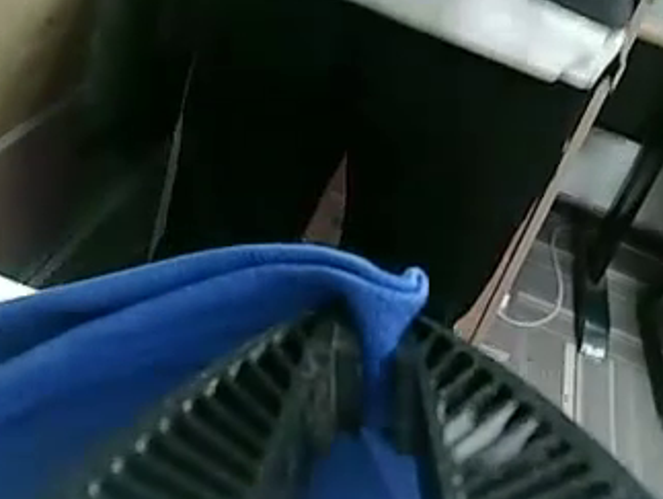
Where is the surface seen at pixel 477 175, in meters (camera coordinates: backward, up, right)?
(-0.844, 0.068, 0.134)

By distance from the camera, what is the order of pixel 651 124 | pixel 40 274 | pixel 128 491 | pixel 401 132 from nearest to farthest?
pixel 128 491, pixel 401 132, pixel 40 274, pixel 651 124

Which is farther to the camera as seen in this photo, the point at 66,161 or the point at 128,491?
the point at 66,161

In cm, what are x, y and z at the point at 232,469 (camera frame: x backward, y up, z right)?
(-10.0, -2.3, -1.0)

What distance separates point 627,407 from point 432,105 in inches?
47.07

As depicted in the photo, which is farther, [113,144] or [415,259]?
[113,144]

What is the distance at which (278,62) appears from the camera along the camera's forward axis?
2.766ft

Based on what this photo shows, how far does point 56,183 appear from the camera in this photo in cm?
166.2

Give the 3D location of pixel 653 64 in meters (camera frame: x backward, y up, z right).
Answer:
(-1.854, 0.383, 0.667)

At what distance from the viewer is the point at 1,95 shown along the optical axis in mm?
1407

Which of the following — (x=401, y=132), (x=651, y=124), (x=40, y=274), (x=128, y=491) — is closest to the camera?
(x=128, y=491)

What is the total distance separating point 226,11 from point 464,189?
0.894ft

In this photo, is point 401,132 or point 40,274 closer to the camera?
point 401,132

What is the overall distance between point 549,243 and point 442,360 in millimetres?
2162

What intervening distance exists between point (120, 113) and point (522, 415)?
1774mm

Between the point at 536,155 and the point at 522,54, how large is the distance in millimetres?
136

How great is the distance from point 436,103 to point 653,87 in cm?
124.5

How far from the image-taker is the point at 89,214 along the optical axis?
175.4 centimetres

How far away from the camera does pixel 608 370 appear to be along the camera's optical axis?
187.7cm

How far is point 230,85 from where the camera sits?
891mm

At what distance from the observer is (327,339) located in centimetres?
12.6

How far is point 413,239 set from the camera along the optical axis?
91.0 cm

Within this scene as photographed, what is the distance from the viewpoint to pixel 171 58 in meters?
1.936
